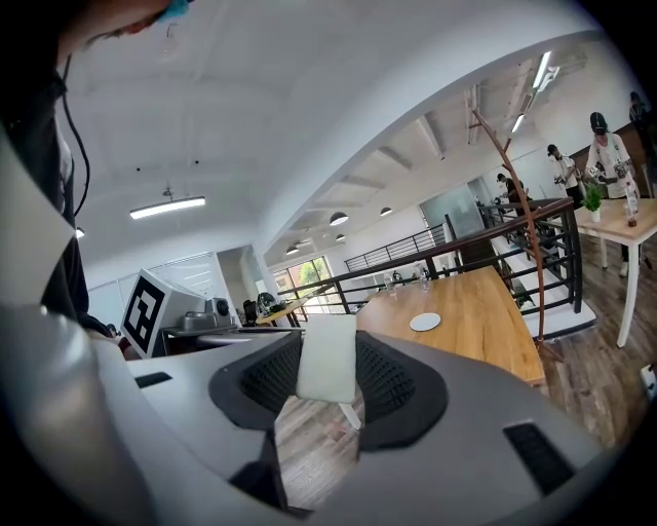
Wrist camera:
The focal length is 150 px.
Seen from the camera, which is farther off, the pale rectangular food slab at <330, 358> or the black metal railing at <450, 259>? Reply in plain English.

Of the pale rectangular food slab at <330, 358> and the black metal railing at <450, 259>, the more distant from the viewpoint is the black metal railing.

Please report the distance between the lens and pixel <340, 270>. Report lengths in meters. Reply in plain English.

The z-distance from the camera to pixel <340, 270> is 7.700 m.

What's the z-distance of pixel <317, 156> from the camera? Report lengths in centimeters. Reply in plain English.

In camera coordinates, pixel <317, 156> has a depth of 173.8 cm.

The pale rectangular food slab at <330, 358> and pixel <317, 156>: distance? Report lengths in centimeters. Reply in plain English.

Taking depth into account, the pale rectangular food slab at <330, 358> and pixel <317, 156> are 213.0 cm apart.

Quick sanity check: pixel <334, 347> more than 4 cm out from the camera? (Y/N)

Y

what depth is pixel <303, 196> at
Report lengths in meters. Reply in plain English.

The depth of pixel <303, 196> is 2.086 m.

